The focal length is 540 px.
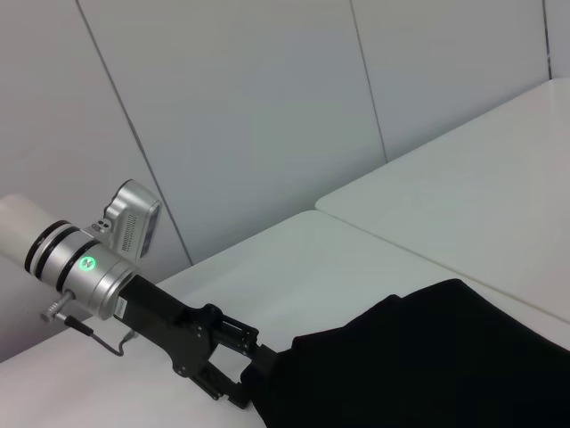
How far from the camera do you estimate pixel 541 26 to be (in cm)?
99.8

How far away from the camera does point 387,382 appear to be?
0.470 meters

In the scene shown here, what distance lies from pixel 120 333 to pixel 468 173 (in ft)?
1.770

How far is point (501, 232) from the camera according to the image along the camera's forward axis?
2.091 ft

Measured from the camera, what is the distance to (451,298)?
54.5 centimetres

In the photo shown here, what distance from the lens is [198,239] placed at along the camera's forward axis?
86.4cm

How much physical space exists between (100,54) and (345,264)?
426 mm

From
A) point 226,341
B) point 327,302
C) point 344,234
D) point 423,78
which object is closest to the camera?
point 226,341

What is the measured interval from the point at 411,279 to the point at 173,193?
0.397 m

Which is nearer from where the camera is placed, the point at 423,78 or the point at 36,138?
the point at 36,138

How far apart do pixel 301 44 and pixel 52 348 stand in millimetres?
561

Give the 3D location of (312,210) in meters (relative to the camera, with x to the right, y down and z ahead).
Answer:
(0.034, -0.007, 0.858)

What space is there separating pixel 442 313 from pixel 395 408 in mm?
125

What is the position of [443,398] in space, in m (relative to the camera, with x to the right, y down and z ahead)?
(0.123, 0.147, 0.437)

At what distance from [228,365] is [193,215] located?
335 millimetres

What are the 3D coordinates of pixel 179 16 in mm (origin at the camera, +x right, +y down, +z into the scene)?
(-153, -274, 750)

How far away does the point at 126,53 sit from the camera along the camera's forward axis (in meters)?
0.737

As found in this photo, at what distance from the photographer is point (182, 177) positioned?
0.823m

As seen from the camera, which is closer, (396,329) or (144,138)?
(396,329)

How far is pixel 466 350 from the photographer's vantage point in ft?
1.566

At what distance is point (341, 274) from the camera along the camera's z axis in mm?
659

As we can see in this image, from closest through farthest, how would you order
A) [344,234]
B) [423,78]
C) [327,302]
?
[327,302] → [344,234] → [423,78]
